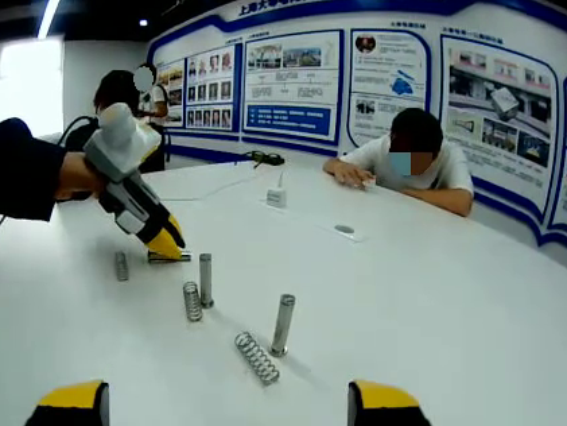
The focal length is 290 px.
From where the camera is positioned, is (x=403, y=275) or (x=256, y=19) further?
(x=256, y=19)

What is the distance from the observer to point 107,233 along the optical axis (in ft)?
1.335

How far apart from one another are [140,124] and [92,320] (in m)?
0.220

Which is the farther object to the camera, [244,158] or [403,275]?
[244,158]

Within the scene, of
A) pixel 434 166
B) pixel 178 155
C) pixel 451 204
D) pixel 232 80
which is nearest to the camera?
pixel 451 204

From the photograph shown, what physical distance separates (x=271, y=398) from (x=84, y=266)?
29.6cm

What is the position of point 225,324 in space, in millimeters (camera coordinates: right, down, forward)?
(-53, 105, 250)

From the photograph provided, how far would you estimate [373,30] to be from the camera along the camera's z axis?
187.6 cm

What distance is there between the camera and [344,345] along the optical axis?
24.1 centimetres

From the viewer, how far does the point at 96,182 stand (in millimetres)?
267

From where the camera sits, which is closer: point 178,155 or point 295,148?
point 295,148

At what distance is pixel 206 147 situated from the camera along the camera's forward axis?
3.514 metres

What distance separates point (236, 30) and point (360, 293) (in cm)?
330.2

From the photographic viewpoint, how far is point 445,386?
0.638 ft

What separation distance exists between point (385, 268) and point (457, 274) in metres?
0.152

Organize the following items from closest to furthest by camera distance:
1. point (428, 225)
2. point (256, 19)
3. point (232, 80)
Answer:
point (428, 225), point (256, 19), point (232, 80)

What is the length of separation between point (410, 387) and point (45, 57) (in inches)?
198.24

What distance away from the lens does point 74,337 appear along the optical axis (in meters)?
0.186

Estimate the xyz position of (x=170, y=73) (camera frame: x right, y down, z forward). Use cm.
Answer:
(-158.3, -217.9, 369.1)

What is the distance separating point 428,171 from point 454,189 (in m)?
0.120

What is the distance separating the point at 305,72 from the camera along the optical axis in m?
2.378

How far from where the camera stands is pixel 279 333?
21.4 cm

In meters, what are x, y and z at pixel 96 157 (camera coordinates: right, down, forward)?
(-0.198, -0.068, 0.255)
